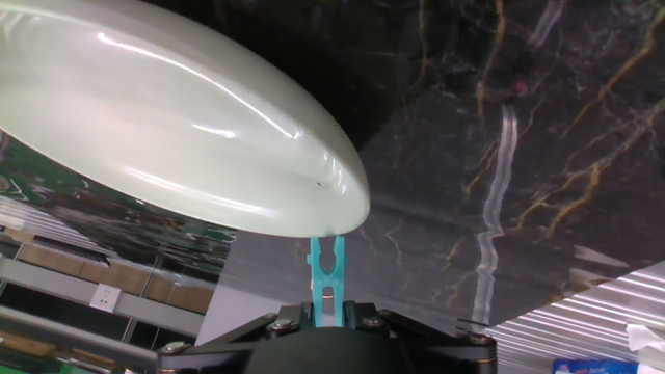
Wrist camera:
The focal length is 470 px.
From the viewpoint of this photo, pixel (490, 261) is thirty-three centimetres away.
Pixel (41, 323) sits one hundred eighty centimetres from the camera.
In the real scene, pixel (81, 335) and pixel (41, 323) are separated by seventeen centimetres, point to point.
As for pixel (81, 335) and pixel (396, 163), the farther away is pixel (81, 335).
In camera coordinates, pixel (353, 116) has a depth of twenty centimetres.
